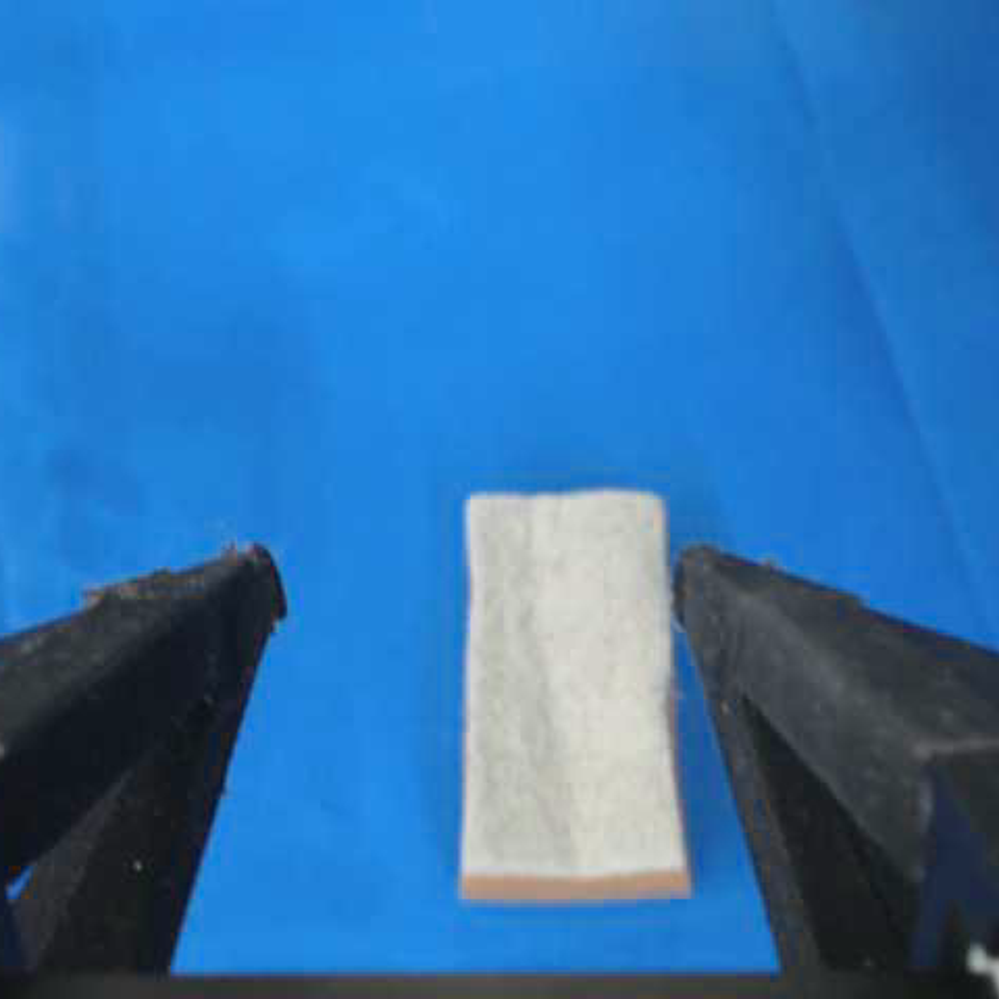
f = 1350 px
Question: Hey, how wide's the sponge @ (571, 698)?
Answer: About 2.1 inches, judging by the image.

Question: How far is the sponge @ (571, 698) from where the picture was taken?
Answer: Its depth is about 13.7 inches.

